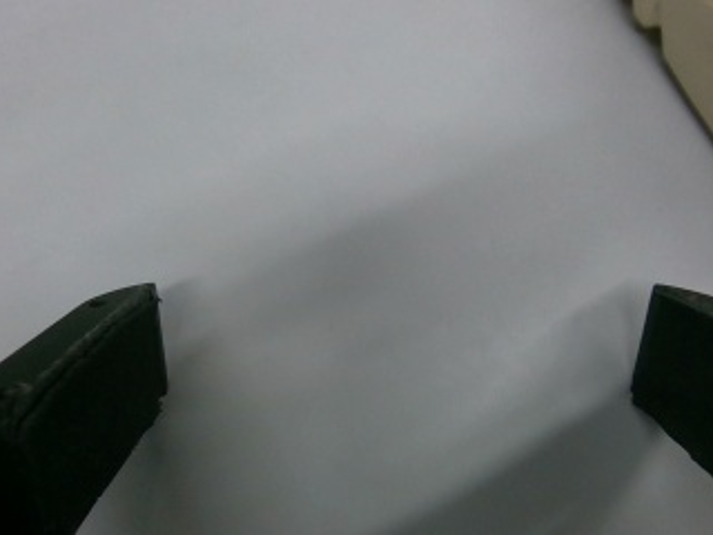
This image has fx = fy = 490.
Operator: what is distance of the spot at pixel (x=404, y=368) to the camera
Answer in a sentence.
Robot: The z-distance from the camera to the spot at pixel (x=404, y=368) is 4.7 in.
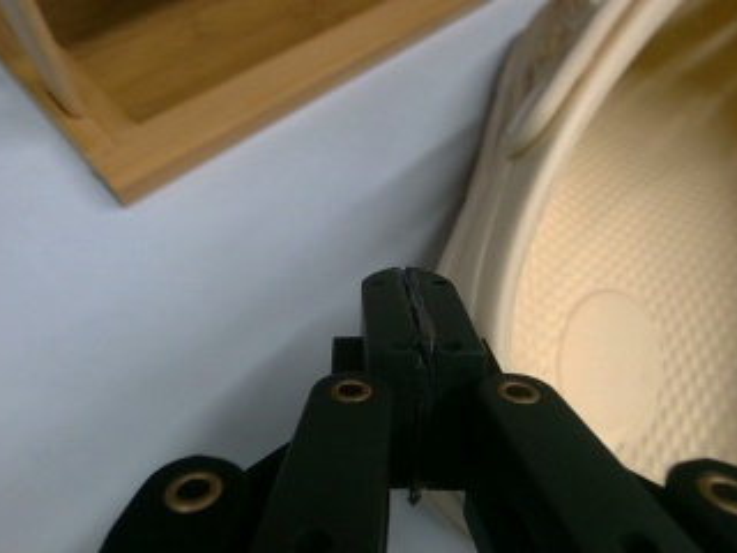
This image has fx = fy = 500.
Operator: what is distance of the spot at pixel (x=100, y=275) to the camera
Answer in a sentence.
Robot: The z-distance from the camera to the spot at pixel (x=100, y=275) is 6.0 in.
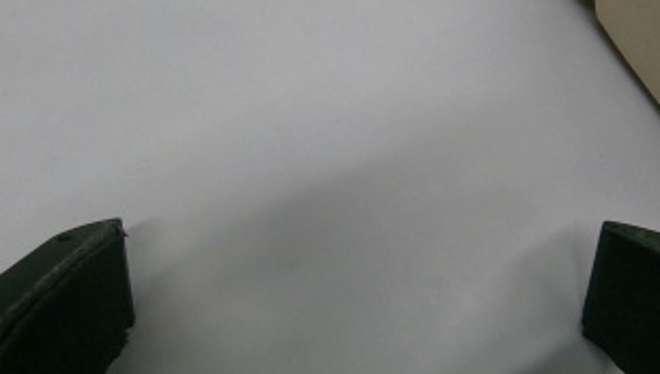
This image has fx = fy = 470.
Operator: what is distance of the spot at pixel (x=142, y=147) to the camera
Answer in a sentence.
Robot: The z-distance from the camera to the spot at pixel (x=142, y=147) is 5.2 in.
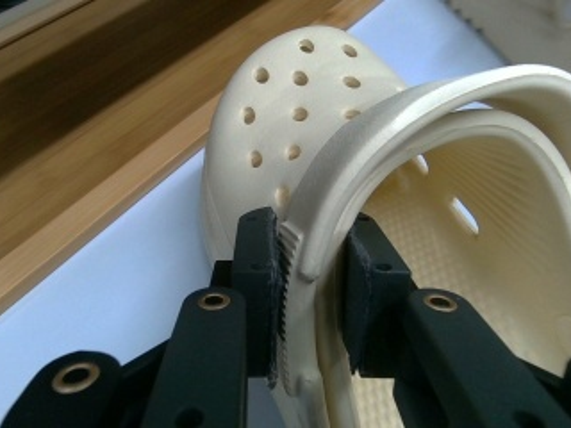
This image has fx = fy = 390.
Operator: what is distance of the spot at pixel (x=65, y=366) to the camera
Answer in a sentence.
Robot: The z-distance from the camera to the spot at pixel (x=65, y=366) is 2.3 in.
